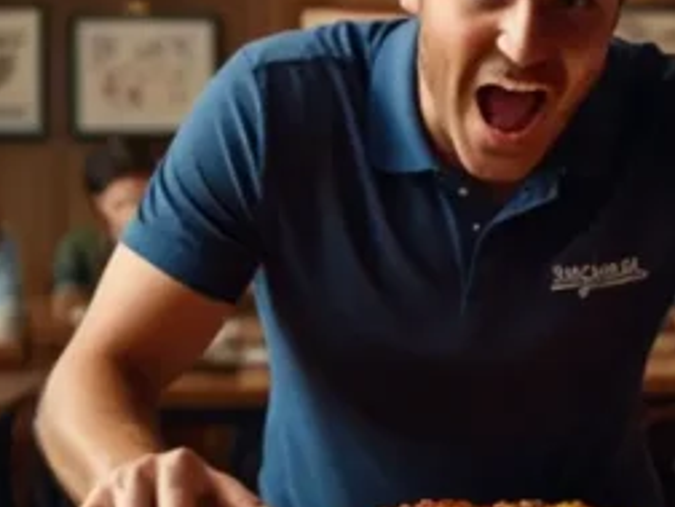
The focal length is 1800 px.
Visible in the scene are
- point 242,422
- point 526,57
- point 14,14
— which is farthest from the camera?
point 14,14

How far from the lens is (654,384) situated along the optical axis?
4.15 metres

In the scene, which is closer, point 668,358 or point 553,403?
point 553,403

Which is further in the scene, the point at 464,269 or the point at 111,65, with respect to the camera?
the point at 111,65

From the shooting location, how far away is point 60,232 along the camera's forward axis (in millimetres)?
7497

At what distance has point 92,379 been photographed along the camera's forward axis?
185cm

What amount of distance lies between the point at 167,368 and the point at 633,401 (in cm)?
53

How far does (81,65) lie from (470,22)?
5.85 meters

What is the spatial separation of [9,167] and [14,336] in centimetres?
280

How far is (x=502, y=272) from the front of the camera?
1.91m

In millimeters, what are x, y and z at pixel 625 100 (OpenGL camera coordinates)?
(321, 170, -1983)

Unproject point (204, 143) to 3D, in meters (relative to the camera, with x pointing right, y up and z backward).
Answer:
(-0.14, 0.12, -1.95)

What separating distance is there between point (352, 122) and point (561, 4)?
0.34m

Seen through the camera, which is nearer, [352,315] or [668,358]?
[352,315]

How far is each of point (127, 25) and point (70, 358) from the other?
566 cm

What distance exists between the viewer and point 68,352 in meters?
1.92

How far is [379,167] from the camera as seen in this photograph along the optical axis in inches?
76.0

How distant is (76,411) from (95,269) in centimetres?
421

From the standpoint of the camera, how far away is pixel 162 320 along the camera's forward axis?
1.91m

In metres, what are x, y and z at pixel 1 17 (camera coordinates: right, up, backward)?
(-1.35, 0.96, -7.41)

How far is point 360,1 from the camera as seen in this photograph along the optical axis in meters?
7.41

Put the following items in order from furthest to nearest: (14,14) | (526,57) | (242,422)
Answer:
(14,14), (242,422), (526,57)

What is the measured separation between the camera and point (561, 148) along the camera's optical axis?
192 centimetres
